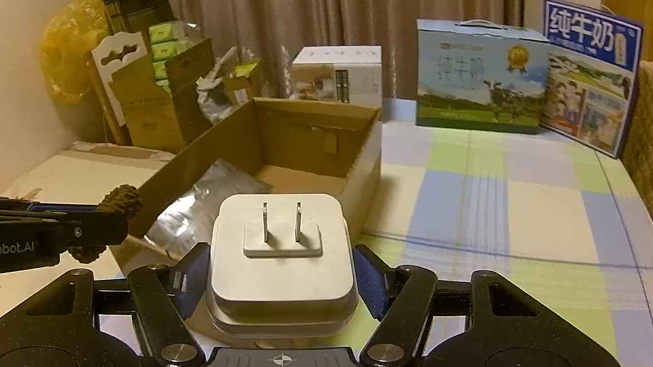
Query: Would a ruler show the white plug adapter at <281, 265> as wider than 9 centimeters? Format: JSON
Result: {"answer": false}
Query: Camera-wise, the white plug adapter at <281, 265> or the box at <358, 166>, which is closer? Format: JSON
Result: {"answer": "white plug adapter"}
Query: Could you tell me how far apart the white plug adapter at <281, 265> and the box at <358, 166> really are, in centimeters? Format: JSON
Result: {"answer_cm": 27.3}
